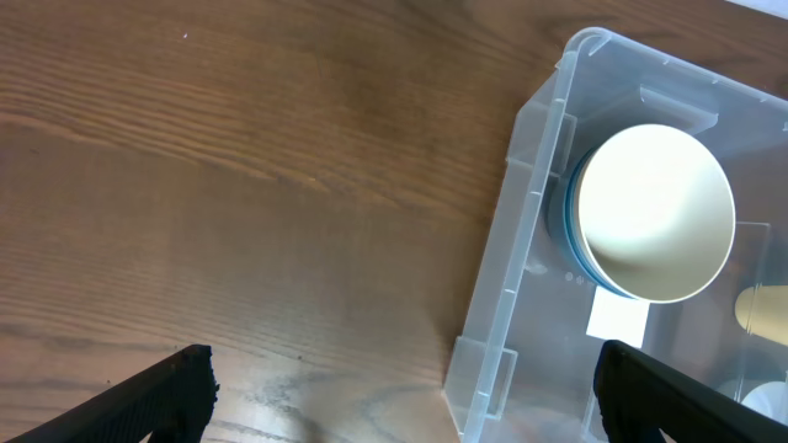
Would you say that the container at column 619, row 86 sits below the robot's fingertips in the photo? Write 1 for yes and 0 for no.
0.

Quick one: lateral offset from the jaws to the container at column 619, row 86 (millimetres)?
Something like 220 millimetres to the right.

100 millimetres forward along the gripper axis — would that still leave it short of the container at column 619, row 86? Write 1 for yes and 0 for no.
1

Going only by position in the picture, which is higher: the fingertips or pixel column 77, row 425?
In the picture, the fingertips appear higher than pixel column 77, row 425.

